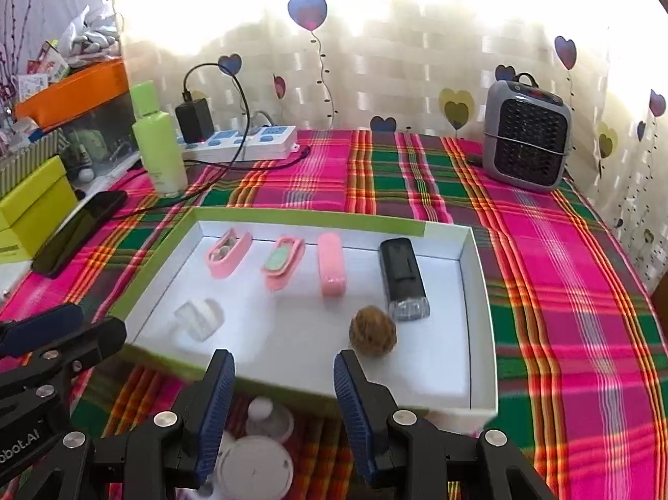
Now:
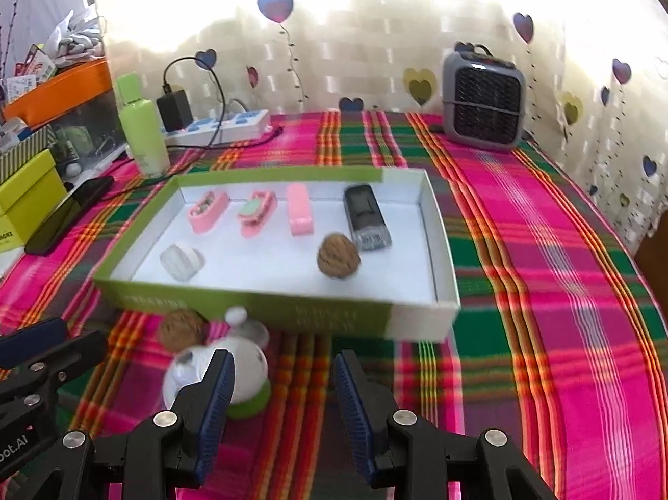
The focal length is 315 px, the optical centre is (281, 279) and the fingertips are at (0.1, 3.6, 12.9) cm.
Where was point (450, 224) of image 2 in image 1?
[489, 288]
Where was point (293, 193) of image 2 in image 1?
[325, 245]
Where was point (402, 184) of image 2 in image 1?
[444, 239]
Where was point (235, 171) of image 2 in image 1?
[260, 207]
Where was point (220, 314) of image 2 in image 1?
[242, 401]
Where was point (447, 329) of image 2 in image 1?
[478, 426]
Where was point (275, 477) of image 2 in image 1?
out of view
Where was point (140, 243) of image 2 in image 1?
[154, 285]
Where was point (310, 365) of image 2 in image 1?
[335, 455]
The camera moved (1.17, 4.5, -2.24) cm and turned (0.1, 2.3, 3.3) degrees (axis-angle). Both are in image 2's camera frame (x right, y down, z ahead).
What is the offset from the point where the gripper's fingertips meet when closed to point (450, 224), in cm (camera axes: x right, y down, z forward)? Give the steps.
Match in image 1: (489, 288)
Lens distortion: too large to triangulate
Depth by eye ≈ 23.6 cm
Right of the camera ≈ 14.4 cm
Down from the camera ≈ -4.7 cm
Offset = (right, down, depth) − fingertips = (14.4, -4.7, 23.6) − (0.1, 3.6, 12.9) = (14.3, -8.3, 10.7) cm
Between the fingers? no
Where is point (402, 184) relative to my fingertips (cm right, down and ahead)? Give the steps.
Match in image 1: (444, 239)
Lens distortion: too large to triangulate
Depth by eye ≈ 24.7 cm
Right of the camera ≈ 10.4 cm
Down from the camera ≈ -8.3 cm
Offset = (right, down, depth) − fingertips = (10.4, -8.3, 24.7) − (0.1, 3.6, 12.9) = (10.3, -11.9, 11.8) cm
Between the fingers? no
